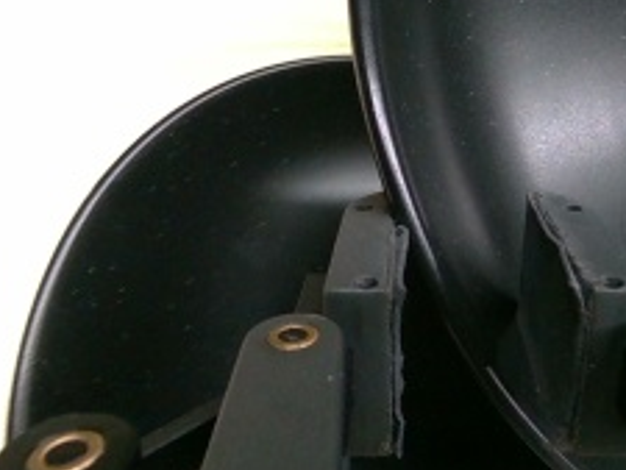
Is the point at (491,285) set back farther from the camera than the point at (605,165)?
no
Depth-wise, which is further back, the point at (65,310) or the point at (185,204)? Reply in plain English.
In terms of distance to the camera, between the point at (65,310) and the point at (185,204) the larger belongs to the point at (185,204).
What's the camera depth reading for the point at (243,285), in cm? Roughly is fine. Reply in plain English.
The range from the camera to the point at (243,285) is 17cm.
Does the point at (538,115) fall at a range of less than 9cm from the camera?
no
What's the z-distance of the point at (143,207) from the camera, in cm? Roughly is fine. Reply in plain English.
The distance between the lens and the point at (143,207) is 15cm.
